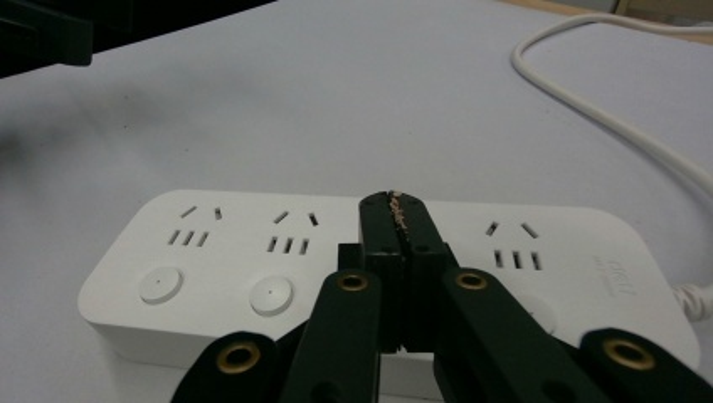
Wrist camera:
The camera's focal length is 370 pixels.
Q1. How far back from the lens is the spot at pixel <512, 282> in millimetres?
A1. 121 millimetres

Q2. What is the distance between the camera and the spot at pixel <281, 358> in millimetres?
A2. 60 millimetres

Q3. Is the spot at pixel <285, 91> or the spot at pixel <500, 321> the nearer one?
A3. The spot at pixel <500, 321>

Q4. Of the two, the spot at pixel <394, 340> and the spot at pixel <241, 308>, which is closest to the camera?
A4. The spot at pixel <394, 340>

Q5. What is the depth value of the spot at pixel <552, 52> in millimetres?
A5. 305 millimetres

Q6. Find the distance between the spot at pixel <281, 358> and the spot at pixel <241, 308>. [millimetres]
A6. 69 millimetres

